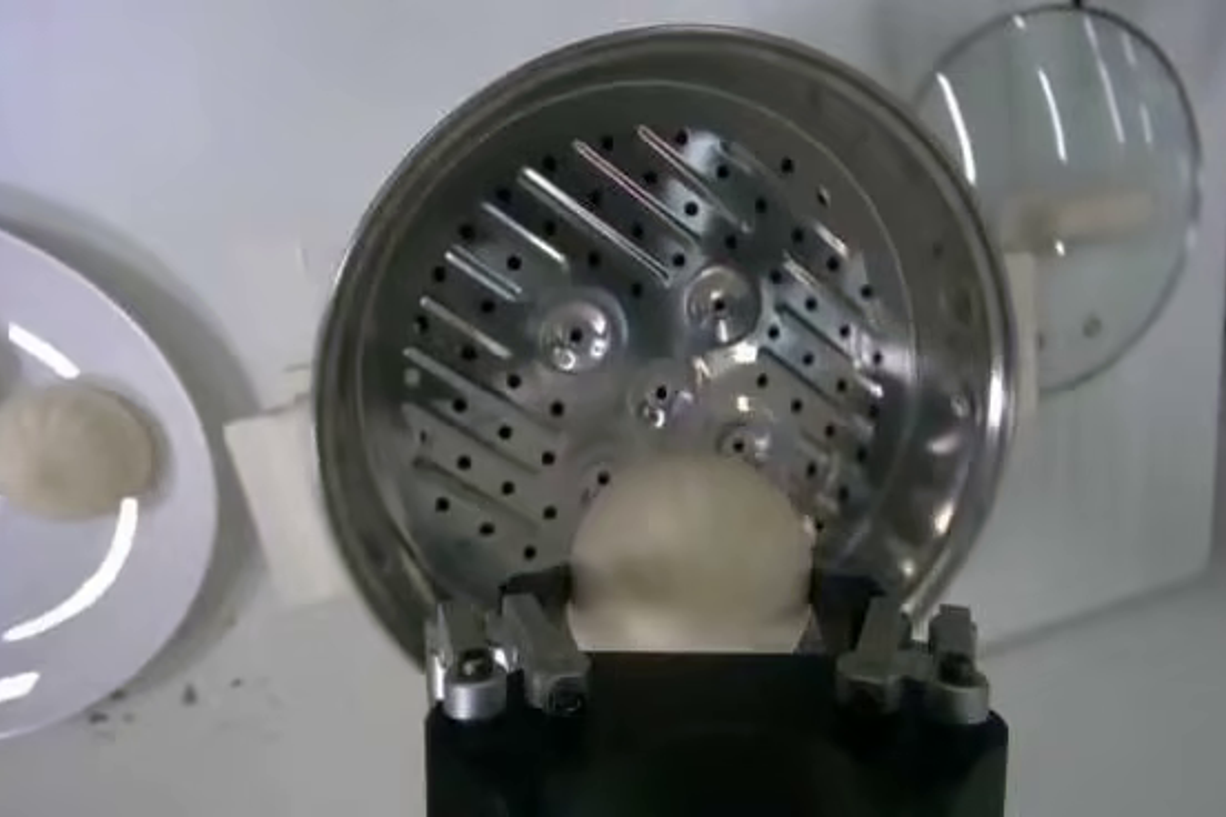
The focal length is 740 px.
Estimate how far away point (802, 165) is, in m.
0.350
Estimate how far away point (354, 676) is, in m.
0.510
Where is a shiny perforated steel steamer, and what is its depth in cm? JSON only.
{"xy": [676, 263], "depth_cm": 34.7}
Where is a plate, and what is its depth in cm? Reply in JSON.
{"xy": [63, 593], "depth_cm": 44.4}
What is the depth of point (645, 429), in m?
0.363
